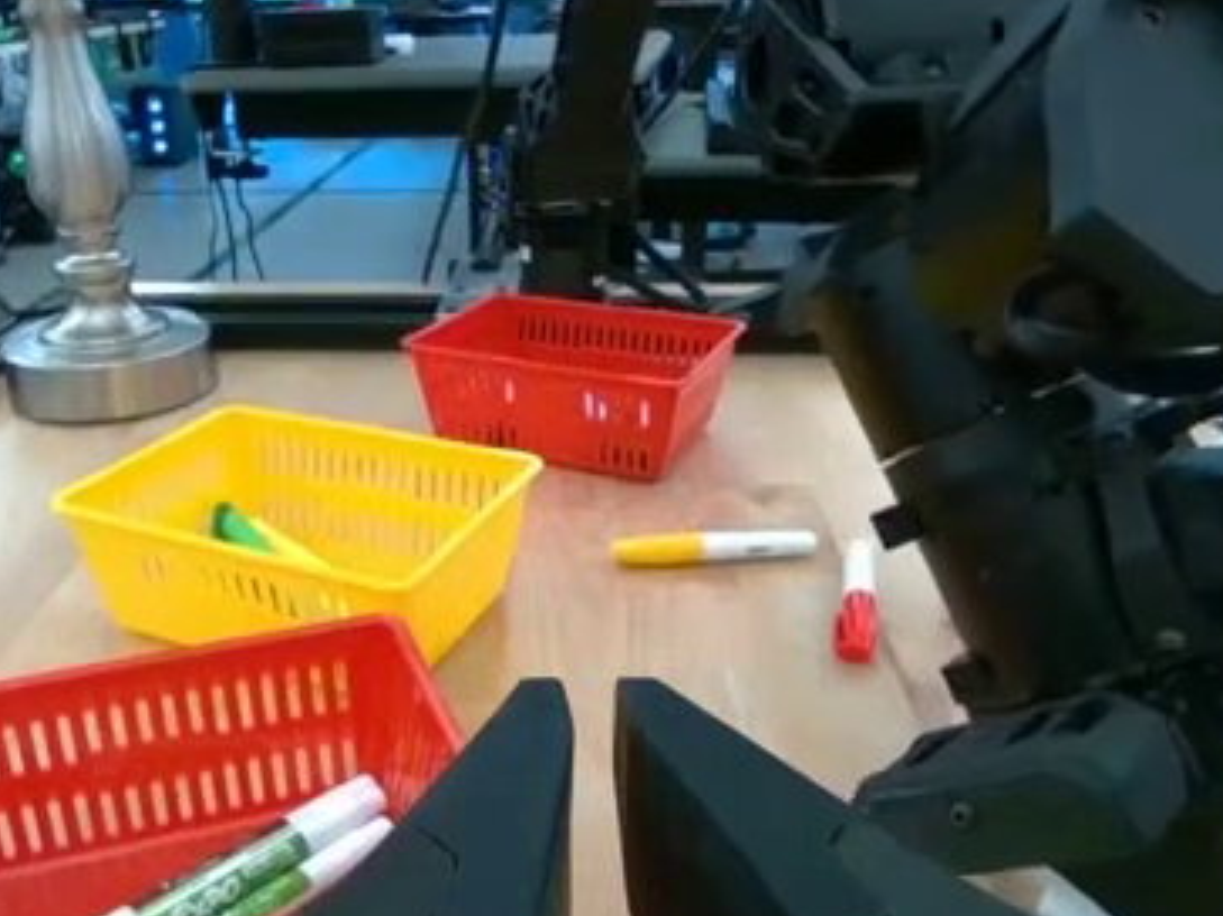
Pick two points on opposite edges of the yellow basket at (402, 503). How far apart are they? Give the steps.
Physical span ≈ 16.8 cm
Edges: (57, 513), (514, 548)
Span in pixels = √((514 − 57)² + (548 − 513)²) = 458 px
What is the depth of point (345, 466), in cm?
46.4
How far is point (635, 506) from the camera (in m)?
0.516
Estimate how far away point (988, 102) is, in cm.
20.3
